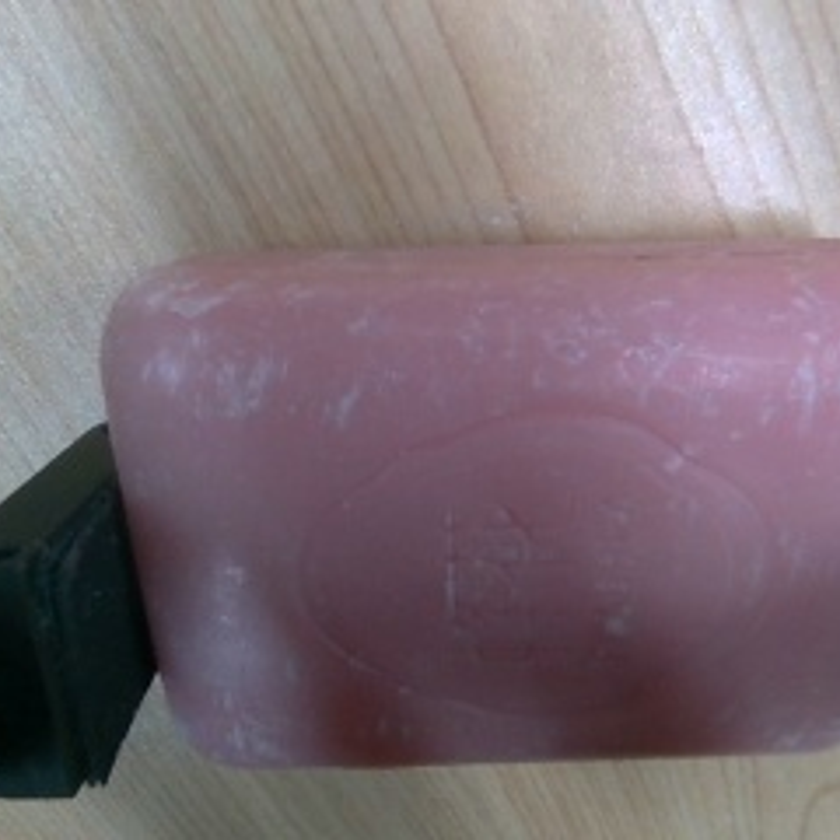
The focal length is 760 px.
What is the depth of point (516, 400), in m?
0.061
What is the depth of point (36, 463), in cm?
9.8
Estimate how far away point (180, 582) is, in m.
0.069
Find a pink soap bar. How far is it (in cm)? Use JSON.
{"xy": [533, 481], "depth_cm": 6.3}
